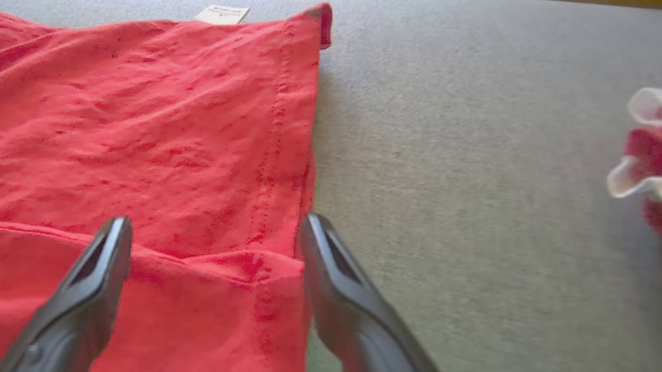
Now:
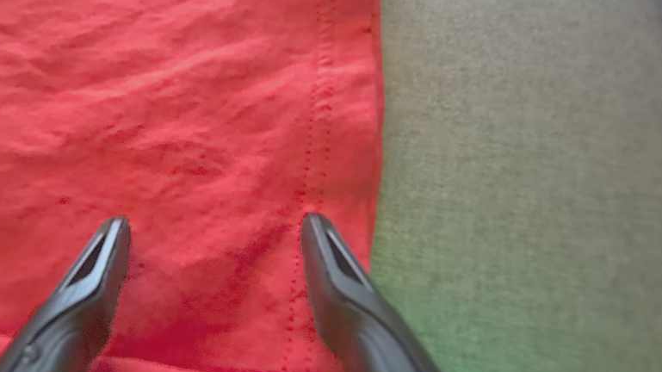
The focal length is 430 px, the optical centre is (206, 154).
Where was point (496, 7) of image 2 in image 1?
[468, 282]
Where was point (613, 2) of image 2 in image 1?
[590, 281]
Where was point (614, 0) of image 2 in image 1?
[591, 279]
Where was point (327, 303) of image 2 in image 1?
on the gripper
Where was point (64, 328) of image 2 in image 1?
on the gripper
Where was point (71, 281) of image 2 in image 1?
on the gripper
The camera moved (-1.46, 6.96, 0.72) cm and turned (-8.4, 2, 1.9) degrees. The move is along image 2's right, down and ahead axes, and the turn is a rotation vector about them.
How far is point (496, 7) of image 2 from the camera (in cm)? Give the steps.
Same point in image 1: (468, 282)
Lens distortion: small
Without the rotation = (468, 282) rotated by (8.4, -2, -1.9) degrees = (443, 206)
Disparity in y = 206 - 7 = 199 px
Pixels from centre = 206 - 154 = 52 px
Depth = (focal length * move down - pixels from centre * move ahead) / disparity = (430 * 6.96 - 52 * 0.72) / 199 = (2992.8 - 37.44) / 199 = 2955.36 / 199 = 14.9 cm
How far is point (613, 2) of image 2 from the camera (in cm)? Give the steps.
Same point in image 1: (590, 281)
Lens distortion: too large to triangulate
Estimated depth: about 14.1 cm
